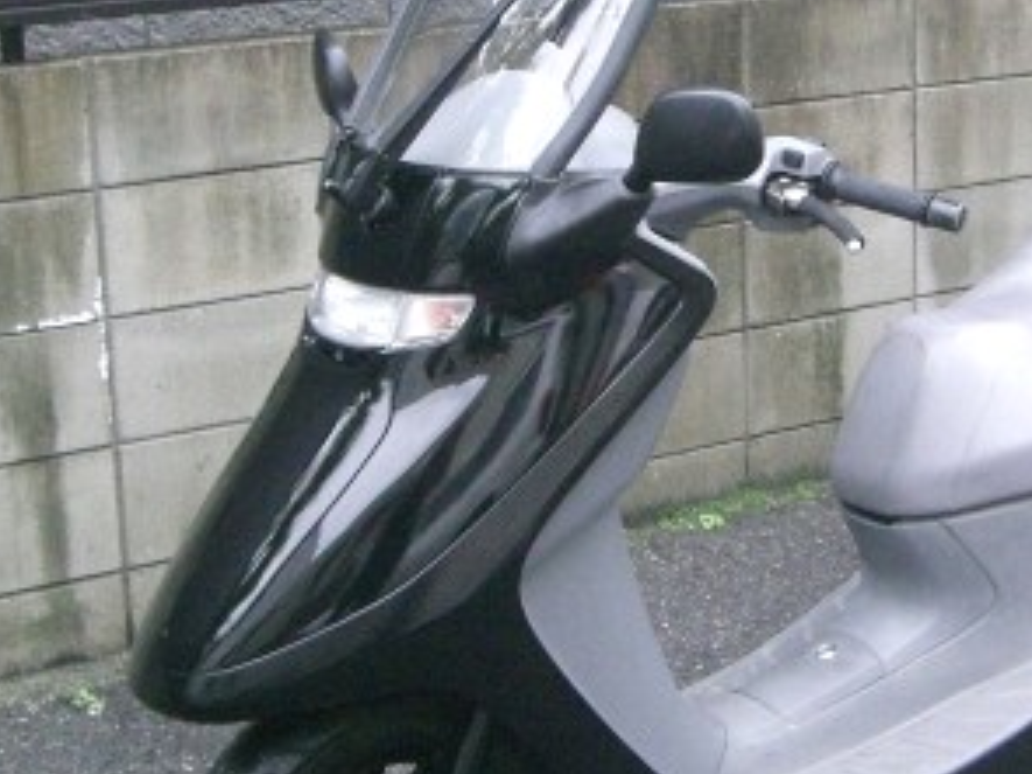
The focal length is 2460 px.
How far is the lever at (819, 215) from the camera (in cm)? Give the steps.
Opposite edges: (763, 187), (865, 240)
Actual size ≈ 11.1 cm
Size in the image = sqrt((865 - 763)^2 + (240 - 187)^2) = 115 px
Distance from the camera = focal length * actual size / size in the image = 2460 * 11.1 / 115 = 237.4 cm
